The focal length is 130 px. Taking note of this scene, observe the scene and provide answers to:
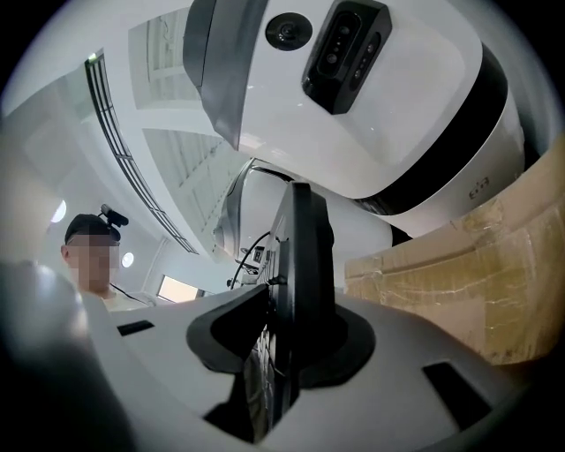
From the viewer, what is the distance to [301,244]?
0.071 metres

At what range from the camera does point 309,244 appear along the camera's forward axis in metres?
0.071

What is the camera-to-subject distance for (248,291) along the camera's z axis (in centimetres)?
9.2

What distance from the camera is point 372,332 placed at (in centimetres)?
4.5

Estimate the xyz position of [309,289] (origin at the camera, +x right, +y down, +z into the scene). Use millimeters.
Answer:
(12, 32, 62)

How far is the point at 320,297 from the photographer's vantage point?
60 mm

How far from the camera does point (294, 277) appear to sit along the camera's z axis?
0.207 feet

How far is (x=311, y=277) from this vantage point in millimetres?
64

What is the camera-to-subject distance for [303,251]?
0.228 feet

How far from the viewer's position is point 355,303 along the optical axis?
74 mm

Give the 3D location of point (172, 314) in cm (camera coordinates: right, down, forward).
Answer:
(-6.0, 4.8, 5.1)

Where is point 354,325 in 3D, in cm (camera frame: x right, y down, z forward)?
(3.4, 5.0, 5.2)
